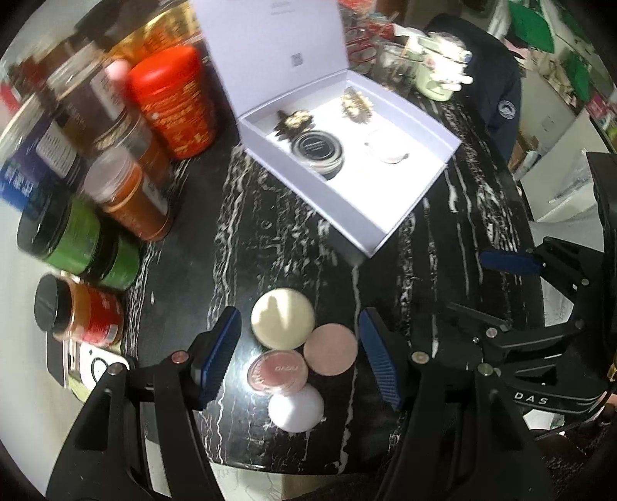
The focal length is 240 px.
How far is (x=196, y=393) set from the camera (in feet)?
0.206

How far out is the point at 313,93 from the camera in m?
0.315

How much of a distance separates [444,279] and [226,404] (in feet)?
0.951

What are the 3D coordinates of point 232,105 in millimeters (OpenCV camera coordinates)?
(-83, -171, 242)

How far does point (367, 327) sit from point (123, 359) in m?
0.263

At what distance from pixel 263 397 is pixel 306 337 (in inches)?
3.60

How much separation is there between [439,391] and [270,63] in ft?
1.121

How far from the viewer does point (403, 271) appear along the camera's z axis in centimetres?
25.7

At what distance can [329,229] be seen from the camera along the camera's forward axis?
27.3cm

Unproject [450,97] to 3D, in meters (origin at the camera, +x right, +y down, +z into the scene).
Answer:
(0.374, -0.373, 0.416)

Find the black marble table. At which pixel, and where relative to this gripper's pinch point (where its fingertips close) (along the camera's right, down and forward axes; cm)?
(444, 239), offset (19.0, -4.4, 14.3)

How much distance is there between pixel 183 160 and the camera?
12.20 inches

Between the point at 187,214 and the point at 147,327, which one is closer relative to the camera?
the point at 147,327

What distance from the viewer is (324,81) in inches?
12.02

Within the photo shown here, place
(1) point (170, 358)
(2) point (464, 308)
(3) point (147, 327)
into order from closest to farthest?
(1) point (170, 358)
(2) point (464, 308)
(3) point (147, 327)

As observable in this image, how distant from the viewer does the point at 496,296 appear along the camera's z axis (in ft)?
0.803

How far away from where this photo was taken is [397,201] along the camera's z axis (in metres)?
0.288

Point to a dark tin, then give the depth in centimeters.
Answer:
(317, 149), 27.3 centimeters

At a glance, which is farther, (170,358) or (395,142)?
(395,142)
